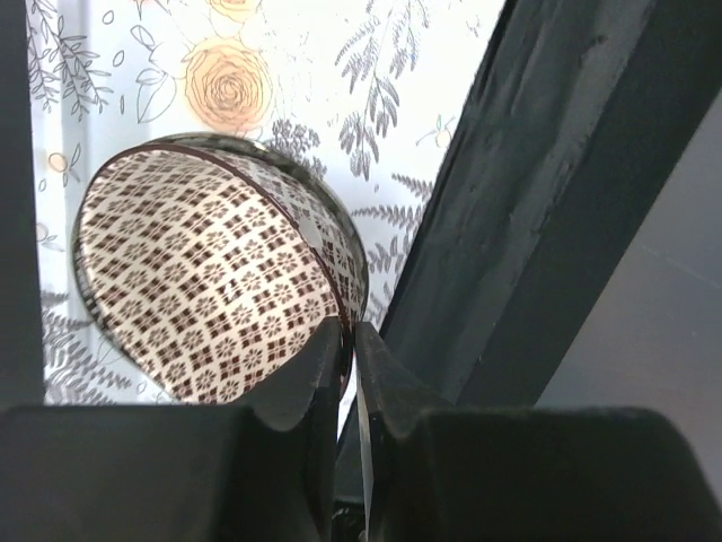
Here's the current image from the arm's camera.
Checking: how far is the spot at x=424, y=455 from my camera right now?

4.0 centimeters.

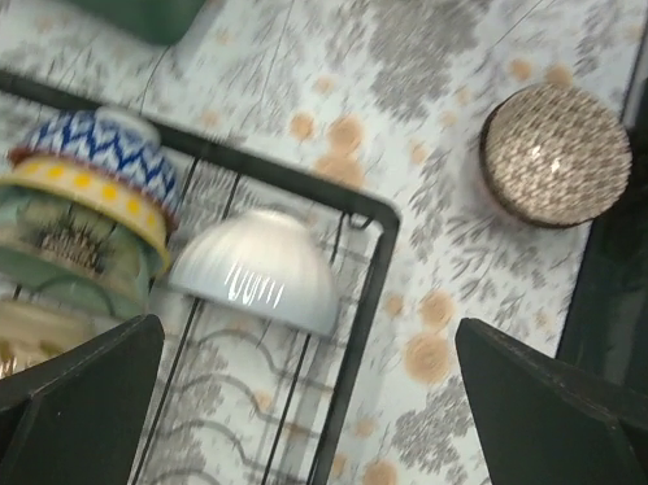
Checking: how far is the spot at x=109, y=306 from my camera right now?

33.9 centimeters.

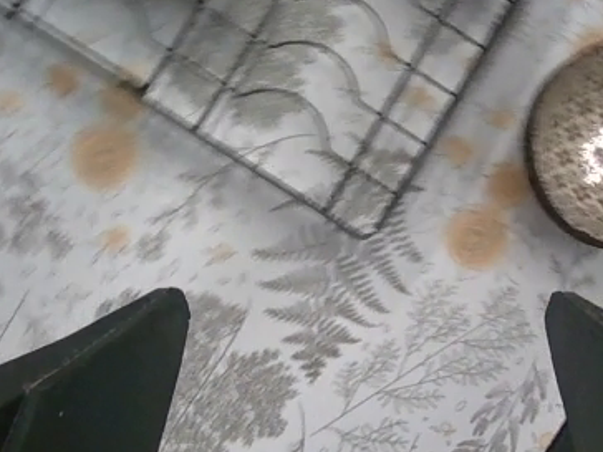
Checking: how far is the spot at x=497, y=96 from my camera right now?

41.2 centimeters.

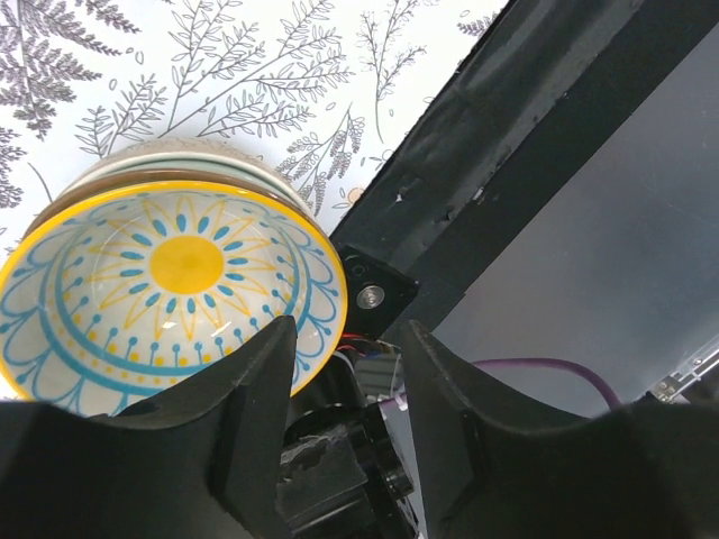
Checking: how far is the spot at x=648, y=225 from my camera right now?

35.6 centimeters.

